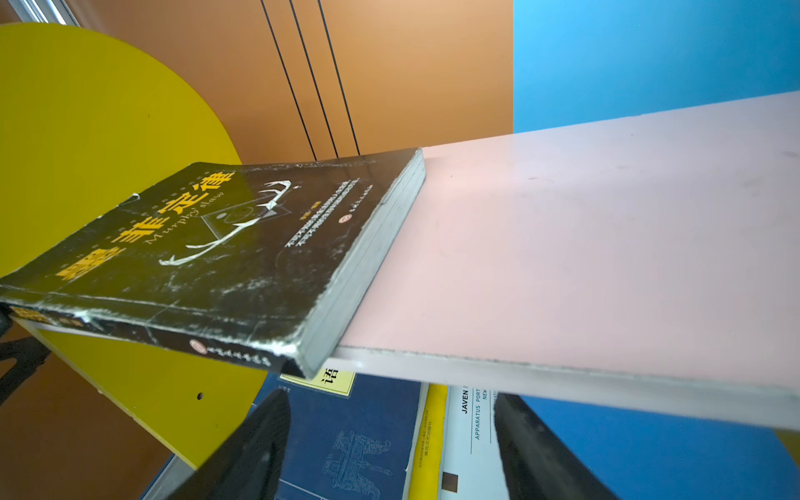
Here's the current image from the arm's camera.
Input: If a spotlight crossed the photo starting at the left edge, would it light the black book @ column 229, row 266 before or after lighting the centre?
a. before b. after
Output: a.
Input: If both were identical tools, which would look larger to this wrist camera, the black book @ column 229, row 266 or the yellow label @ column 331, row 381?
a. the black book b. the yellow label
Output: a.
